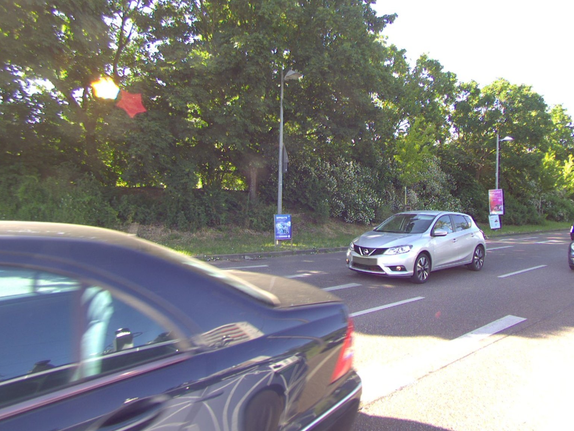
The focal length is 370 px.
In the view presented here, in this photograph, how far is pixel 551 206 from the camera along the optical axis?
131ft

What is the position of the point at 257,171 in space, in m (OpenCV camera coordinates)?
(-1.29, -1.88, 16.67)

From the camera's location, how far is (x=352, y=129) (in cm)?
1509

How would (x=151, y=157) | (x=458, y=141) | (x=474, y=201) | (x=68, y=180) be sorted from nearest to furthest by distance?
(x=151, y=157), (x=68, y=180), (x=474, y=201), (x=458, y=141)

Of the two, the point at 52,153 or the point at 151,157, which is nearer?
the point at 151,157

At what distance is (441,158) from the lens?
25.9 m

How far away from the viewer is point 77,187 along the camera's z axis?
13284 mm

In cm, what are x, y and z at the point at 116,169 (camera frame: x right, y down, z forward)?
(-855, -220, 1876)

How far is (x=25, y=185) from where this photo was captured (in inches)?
485

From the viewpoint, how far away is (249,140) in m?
16.2

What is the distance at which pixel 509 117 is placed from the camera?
89.2 ft

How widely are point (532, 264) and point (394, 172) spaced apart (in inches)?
612

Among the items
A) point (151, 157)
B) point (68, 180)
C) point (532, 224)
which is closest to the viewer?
point (151, 157)

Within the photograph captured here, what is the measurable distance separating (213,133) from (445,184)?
2118cm

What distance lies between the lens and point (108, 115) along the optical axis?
38.1 ft

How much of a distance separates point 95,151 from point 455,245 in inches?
625

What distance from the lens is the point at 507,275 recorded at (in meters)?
8.72

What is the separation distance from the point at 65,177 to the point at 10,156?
2.26 metres

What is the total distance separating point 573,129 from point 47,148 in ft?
182

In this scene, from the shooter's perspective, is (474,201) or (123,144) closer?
(123,144)

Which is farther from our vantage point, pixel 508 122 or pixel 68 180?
pixel 508 122

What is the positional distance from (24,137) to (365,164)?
1853cm

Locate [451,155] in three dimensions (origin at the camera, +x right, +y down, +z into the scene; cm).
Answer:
(1316, -461, 2990)
